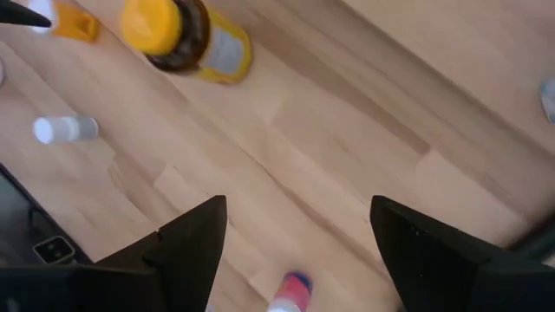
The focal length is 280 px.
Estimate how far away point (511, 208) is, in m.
0.272
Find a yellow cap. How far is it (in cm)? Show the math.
Location: (151, 16)
Opposite edges: (121, 27), (180, 27)
Size in pixels = 180 − 121 = 59 px
Actual size ≈ 4.6 cm
Distance = focal length × actual size / size in pixels = 280 × 4.6 / 59 = 21.8 cm
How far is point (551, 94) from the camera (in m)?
0.212
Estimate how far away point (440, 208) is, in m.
0.292
